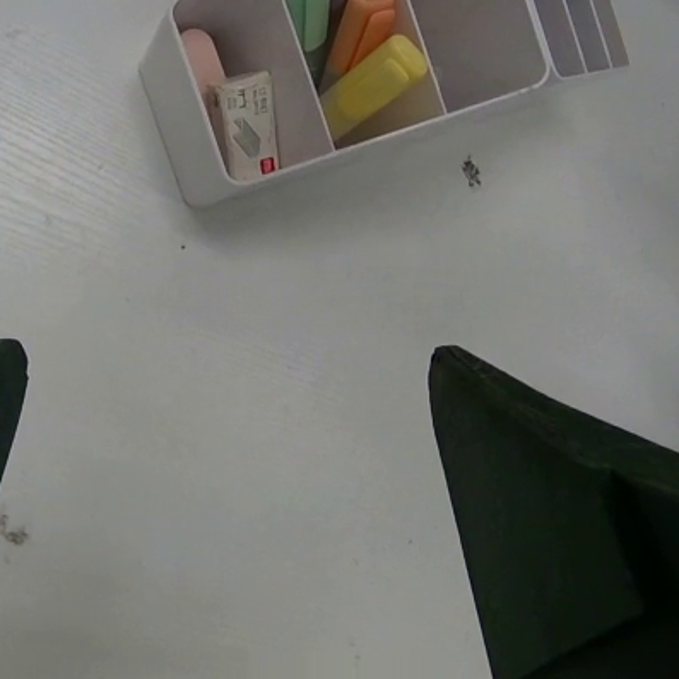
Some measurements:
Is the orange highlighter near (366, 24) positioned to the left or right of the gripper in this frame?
right
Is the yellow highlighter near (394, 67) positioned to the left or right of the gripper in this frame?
right
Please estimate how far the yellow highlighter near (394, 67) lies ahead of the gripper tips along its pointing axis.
18.2 centimetres
